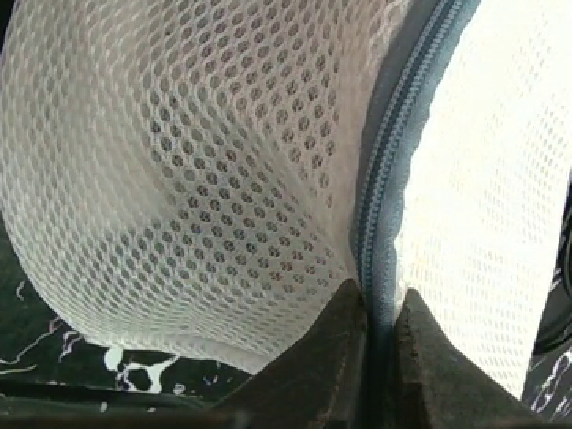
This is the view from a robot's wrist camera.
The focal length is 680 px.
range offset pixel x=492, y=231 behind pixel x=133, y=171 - 3 centimetres.
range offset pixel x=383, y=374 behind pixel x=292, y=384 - 3 centimetres.
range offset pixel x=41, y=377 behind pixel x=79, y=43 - 15 centimetres.
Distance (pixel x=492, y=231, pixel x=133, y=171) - 10 centimetres.
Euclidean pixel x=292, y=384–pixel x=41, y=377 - 26 centimetres.
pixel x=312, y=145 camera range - 13 centimetres.
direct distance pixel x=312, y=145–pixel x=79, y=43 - 7 centimetres.
